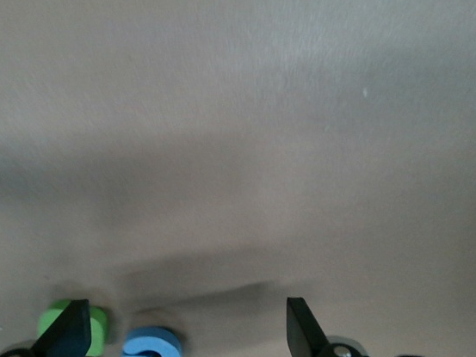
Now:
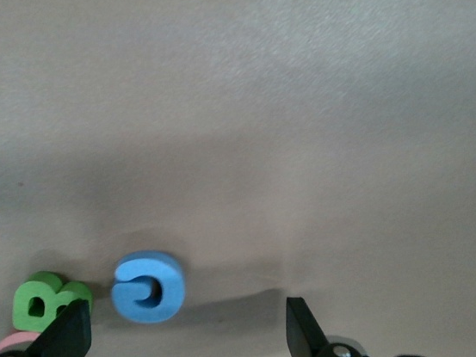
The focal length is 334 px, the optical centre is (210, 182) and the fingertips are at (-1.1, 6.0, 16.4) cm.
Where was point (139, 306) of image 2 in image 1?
out of view
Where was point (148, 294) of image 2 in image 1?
out of view
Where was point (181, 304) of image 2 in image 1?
out of view
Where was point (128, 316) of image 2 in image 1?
out of view
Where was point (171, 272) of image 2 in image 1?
[171, 348]
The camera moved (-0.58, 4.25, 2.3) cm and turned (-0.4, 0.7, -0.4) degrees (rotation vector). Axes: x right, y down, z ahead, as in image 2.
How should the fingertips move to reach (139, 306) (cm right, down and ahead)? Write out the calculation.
Match in image 1: out of view, so can't triangulate
Depth by eye ≈ 14.5 cm
Right of the camera = (x - centre x) * depth / focal length = (139 - 210) * 14.5 / 334 = -3.1 cm
Down from the camera = (y - centre y) * depth / focal length = (306 - 182) * 14.5 / 334 = 5.4 cm
Offset = (right, down, depth) - fingertips = (-3.1, 5.4, 14.5) - (-1.1, 6.0, 16.4) = (-2.0, -0.6, -1.9) cm
Is that point where the fingertips would close? maybe
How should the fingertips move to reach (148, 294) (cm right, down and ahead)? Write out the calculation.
Match in image 1: out of view, so can't triangulate
Depth by eye ≈ 14.5 cm
Right of the camera = (x - centre x) * depth / focal length = (148 - 210) * 14.5 / 334 = -2.7 cm
Down from the camera = (y - centre y) * depth / focal length = (294 - 182) * 14.5 / 334 = 4.9 cm
Offset = (right, down, depth) - fingertips = (-2.7, 4.9, 14.5) - (-1.1, 6.0, 16.4) = (-1.6, -1.1, -1.9) cm
Is that point where the fingertips would close? maybe
